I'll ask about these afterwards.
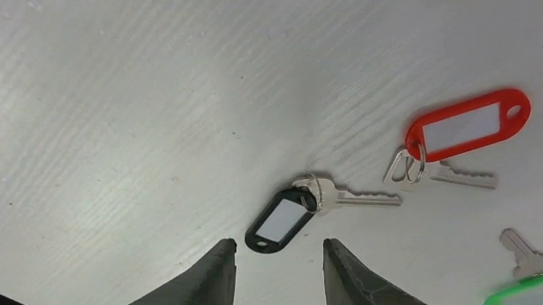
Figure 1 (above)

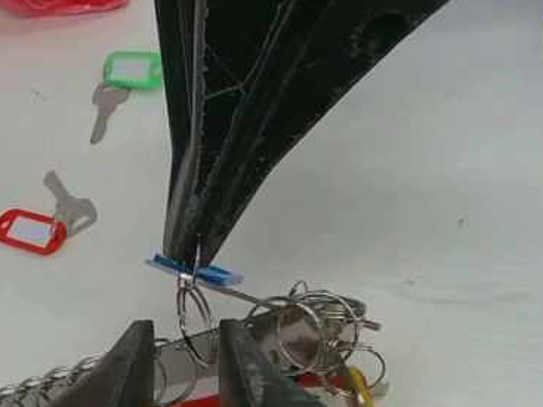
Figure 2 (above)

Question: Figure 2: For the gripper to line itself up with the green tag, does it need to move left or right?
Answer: Left.

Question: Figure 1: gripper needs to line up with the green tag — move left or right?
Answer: Right.

